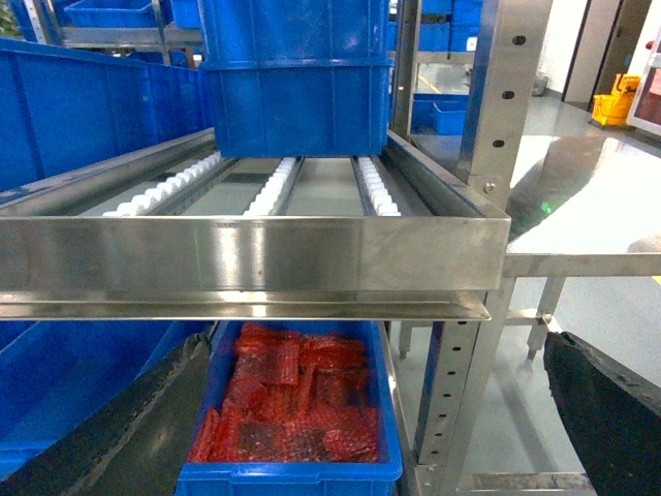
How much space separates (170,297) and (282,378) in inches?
20.40

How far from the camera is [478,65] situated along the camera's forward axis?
42.5cm

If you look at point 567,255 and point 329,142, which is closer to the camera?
point 567,255

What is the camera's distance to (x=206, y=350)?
9.8cm

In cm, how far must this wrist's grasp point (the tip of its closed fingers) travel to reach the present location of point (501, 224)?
26.9

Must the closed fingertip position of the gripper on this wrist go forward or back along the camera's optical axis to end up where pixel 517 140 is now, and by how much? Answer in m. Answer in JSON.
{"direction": "forward", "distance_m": 0.326}

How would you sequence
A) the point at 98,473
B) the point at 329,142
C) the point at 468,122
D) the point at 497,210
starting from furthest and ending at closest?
the point at 329,142, the point at 468,122, the point at 497,210, the point at 98,473

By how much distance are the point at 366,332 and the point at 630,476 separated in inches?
33.87

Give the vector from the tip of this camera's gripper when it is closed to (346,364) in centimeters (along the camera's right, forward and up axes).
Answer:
(0.9, 81.2, -21.1)

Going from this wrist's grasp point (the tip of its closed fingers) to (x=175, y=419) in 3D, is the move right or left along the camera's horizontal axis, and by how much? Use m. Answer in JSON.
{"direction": "left", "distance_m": 0.041}

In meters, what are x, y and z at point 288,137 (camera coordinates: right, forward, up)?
(-0.093, 0.773, 0.223)

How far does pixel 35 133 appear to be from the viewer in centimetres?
49.1

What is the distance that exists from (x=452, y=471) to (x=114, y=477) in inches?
31.01

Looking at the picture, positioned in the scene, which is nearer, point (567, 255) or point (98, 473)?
point (98, 473)

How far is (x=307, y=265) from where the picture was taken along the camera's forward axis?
345 millimetres

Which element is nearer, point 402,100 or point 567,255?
point 567,255

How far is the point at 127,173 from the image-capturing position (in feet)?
1.94

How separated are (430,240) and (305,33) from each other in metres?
0.53

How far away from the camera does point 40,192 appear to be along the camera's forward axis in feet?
1.38

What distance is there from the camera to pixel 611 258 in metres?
0.55

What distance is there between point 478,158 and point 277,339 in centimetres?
64.3

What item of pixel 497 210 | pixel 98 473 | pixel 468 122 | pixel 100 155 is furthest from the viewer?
pixel 100 155

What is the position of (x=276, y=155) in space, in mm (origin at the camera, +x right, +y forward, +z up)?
(-118, 788, 194)

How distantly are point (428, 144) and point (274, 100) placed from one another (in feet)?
1.29

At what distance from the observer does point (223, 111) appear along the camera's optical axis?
75.4cm

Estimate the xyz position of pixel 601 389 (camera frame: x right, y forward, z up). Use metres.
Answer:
(0.051, 0.081, -0.026)

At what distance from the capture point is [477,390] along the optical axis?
2.085 feet
